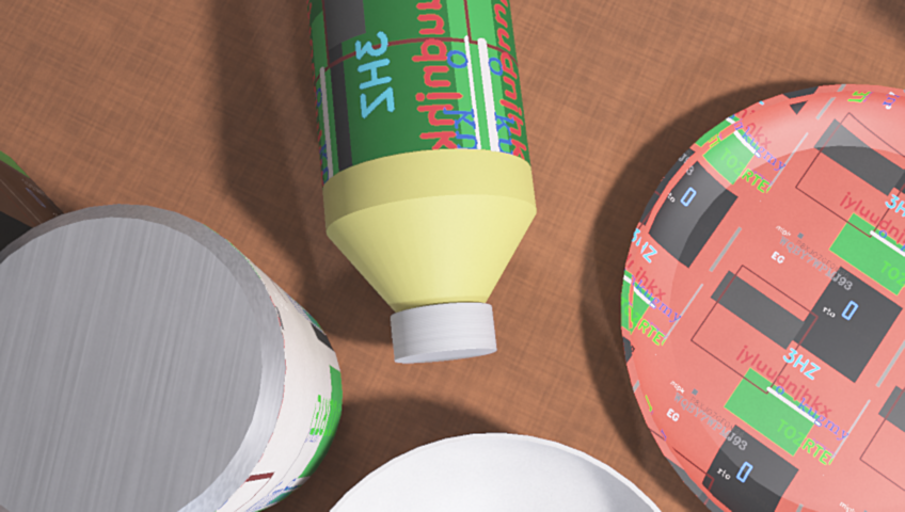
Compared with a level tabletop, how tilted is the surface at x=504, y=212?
55 deg
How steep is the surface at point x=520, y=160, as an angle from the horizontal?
60 deg
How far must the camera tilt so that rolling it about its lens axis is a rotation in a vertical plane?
78 deg
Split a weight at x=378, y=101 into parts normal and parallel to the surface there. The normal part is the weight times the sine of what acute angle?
69 deg
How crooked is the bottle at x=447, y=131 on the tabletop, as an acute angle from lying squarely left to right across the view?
84 deg
